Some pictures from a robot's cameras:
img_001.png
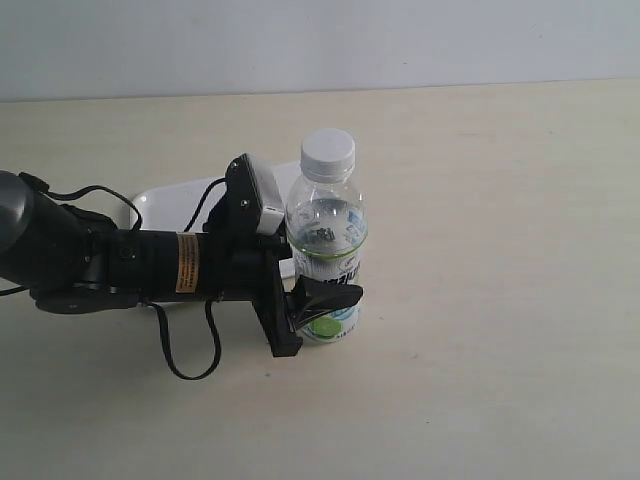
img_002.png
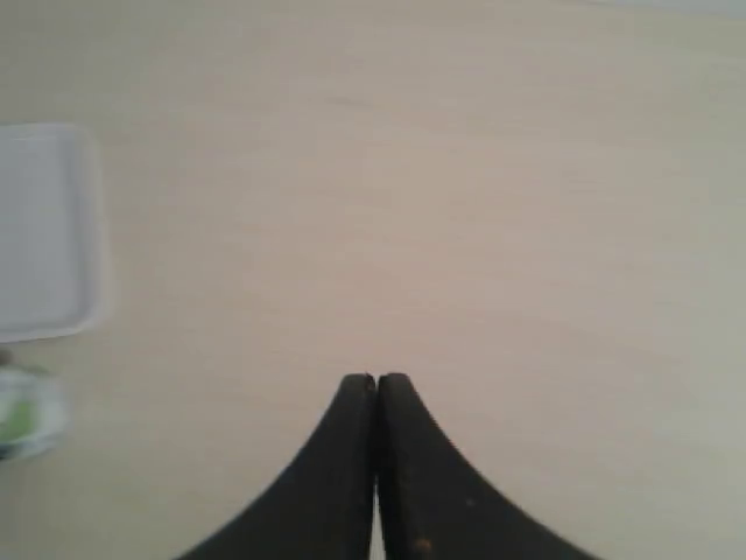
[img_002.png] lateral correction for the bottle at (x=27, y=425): left
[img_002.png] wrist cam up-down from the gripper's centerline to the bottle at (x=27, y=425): down: 0.17 m
